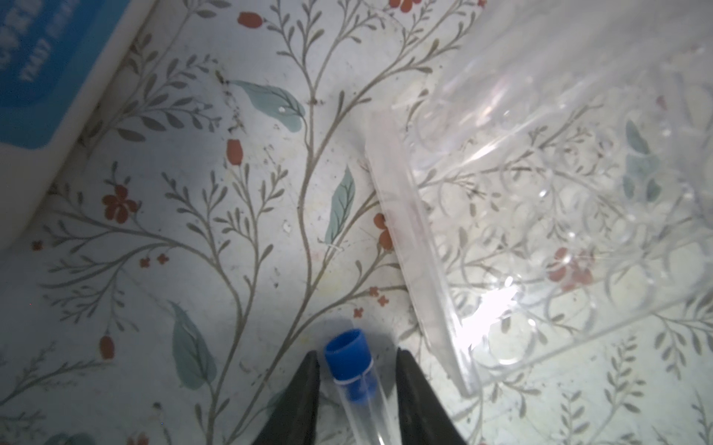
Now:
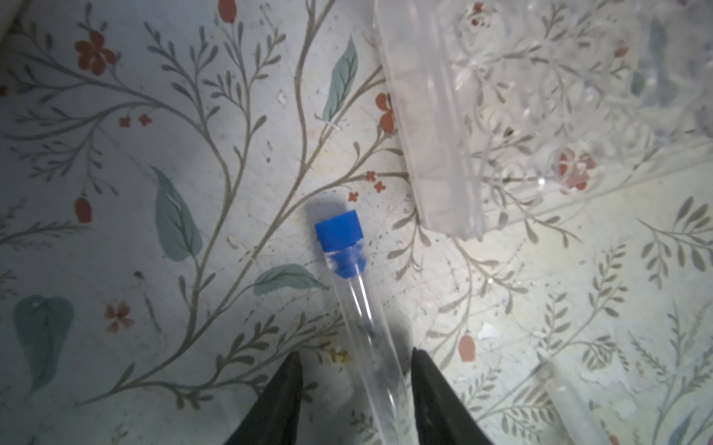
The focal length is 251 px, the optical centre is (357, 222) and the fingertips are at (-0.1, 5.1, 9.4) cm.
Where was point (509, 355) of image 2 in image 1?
out of view
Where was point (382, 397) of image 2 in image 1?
out of view
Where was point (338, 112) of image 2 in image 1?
[339, 234]
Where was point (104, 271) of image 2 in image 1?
[125, 405]
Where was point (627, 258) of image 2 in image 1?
[640, 350]
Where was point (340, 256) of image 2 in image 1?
[350, 386]
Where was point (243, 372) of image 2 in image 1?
out of view
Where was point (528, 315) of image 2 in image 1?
[544, 417]
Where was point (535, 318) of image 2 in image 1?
[551, 420]
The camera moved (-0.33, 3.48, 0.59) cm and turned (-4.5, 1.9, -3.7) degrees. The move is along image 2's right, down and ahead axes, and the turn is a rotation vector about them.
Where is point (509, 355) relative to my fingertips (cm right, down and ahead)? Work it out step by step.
In image 1: out of view, so can't triangulate
Estimated depth ≈ 10.5 cm
Right of the camera ≈ 6.4 cm
Down from the camera ≈ 5.2 cm
Offset = (right, down, depth) − fingertips = (6.4, 5.2, 10.5) − (-0.1, 5.1, 9.4) = (6.5, 0.1, 1.1) cm
If I closed now, would that point be between the fingertips? no
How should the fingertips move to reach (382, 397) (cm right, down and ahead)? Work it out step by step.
In image 1: out of view, so can't triangulate
Estimated depth ≈ 10.1 cm
Right of the camera ≈ 1.0 cm
Down from the camera ≈ 6.6 cm
Offset = (right, down, depth) − fingertips = (1.0, 6.6, 10.1) − (-0.1, 5.1, 9.4) = (1.1, 1.5, 0.7) cm
If I closed now, would that point be between the fingertips? maybe
